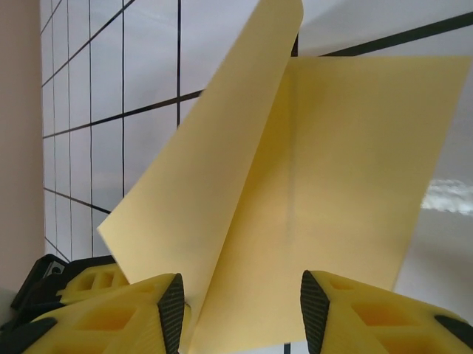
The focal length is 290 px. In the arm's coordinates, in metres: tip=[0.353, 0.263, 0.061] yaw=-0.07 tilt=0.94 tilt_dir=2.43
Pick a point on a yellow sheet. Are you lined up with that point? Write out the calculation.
Yellow sheet: at (347, 150)
Where the gripper would land if lowered vertically: (325, 261)
Offset right in the image ~ 0.013 m
Offset up in the image ~ 0.047 m
Image right, in the arm's axes = (cos(yaw), sin(yaw)) = (cos(-0.07), sin(-0.07)) = (0.998, -0.070)
Image up, in the arm's axes = (-sin(yaw), cos(yaw)) = (0.070, 0.998)
Move = offset right * image right + offset up * image up = 0.013 * (0.998, -0.070) + 0.047 * (0.070, 0.998) = (0.016, 0.046) m
Goal = tip + move = (0.353, 0.263) + (0.016, 0.046) = (0.369, 0.309) m
Distance to move = sqrt(0.016**2 + 0.046**2) = 0.049 m
Lined up (within 0.02 m)? 0.049 >= 0.02, so no
